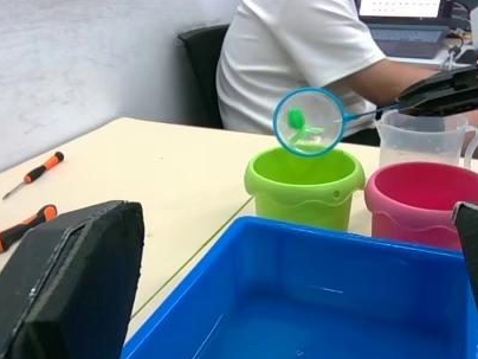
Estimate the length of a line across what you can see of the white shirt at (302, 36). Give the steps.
True span ≈ 30.7 cm
Opposite edges: (222, 55), (361, 23)
Apparent span = √((361 - 222)² + (55 - 23)²) = 143 px
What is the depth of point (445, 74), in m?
0.400
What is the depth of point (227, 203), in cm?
57.2
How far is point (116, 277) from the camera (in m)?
0.080
